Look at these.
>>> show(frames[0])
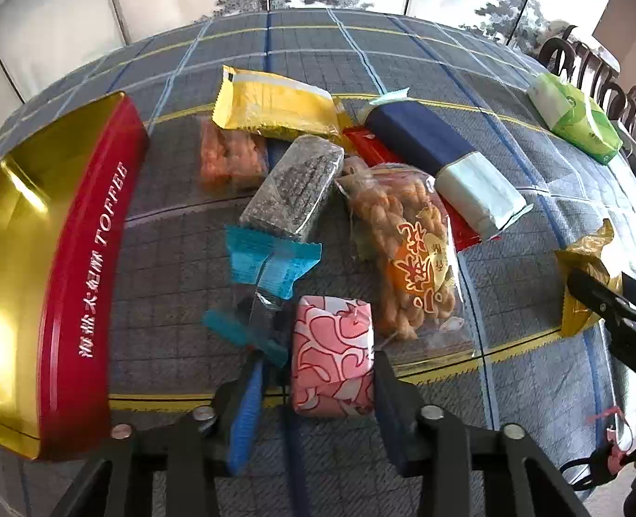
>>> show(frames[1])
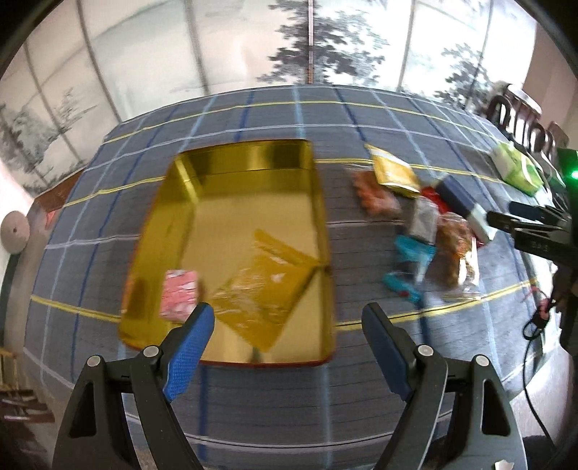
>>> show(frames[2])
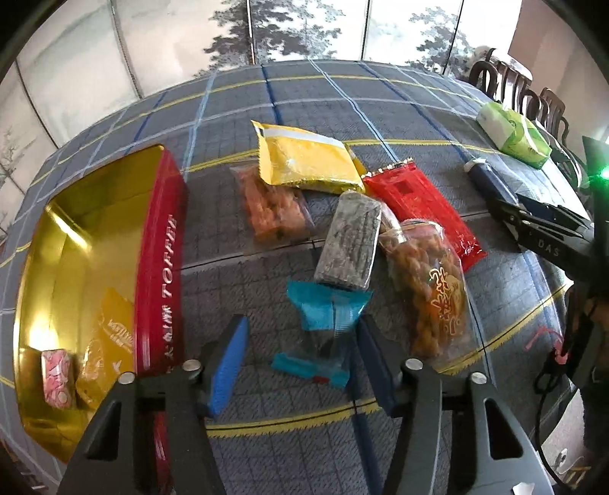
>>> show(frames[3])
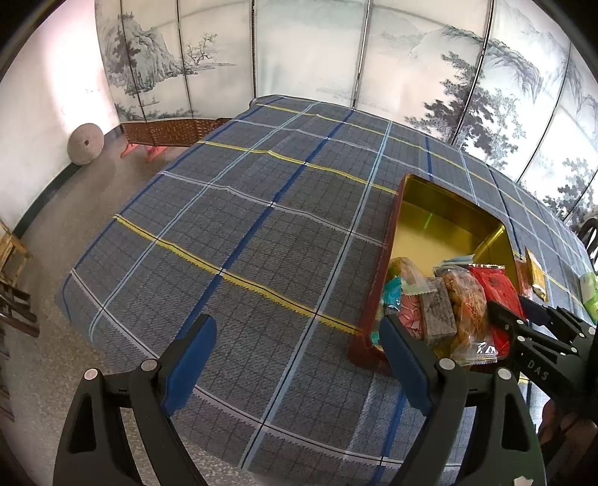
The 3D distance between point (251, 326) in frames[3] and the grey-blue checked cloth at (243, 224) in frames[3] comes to 12.1cm.
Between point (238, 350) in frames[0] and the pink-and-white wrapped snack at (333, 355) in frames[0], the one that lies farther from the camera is point (238, 350) in frames[0].
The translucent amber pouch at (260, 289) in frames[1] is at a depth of 18.4cm.
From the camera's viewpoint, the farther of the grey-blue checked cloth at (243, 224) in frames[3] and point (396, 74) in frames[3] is point (396, 74) in frames[3].
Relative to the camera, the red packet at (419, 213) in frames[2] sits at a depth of 15.8cm.
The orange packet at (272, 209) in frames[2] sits 15.0cm from the camera.
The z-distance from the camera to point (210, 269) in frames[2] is 15.0cm.
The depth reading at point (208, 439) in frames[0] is 6.5cm.
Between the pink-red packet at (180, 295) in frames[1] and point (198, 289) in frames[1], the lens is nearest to the pink-red packet at (180, 295) in frames[1].
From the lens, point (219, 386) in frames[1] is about 15.9cm away.
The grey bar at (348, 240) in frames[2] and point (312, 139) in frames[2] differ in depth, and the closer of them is the grey bar at (348, 240) in frames[2].
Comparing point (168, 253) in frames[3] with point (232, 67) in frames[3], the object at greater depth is point (232, 67) in frames[3].
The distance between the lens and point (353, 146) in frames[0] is 17.8cm.
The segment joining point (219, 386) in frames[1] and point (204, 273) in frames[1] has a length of 11.1cm.
